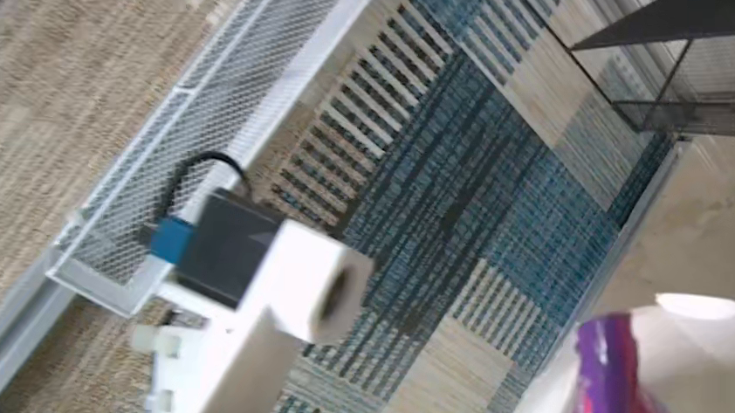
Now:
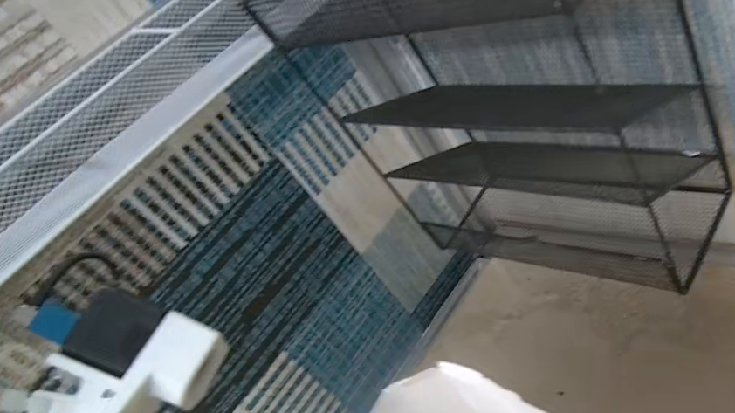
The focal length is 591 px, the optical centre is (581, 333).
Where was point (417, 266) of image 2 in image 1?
[610, 157]
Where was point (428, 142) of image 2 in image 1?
[614, 5]
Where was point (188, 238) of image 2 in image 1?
[385, 146]
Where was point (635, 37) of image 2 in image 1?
out of view
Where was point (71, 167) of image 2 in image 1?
[271, 80]
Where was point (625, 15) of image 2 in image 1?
out of view
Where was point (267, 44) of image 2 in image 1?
out of view
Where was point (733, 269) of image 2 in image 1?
out of view
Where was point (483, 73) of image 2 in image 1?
out of view
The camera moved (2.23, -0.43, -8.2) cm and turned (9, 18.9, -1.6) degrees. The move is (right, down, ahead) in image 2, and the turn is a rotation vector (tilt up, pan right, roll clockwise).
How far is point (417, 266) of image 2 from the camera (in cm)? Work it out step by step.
In image 1: (610, 157)
Lens distortion: small, but non-square pixels can throw off triangulation
Depth by eye ~ 80.4 cm
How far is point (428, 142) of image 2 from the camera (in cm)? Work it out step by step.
In image 1: (614, 5)
Lens distortion: small, but non-square pixels can throw off triangulation
Depth by eye ~ 74.8 cm
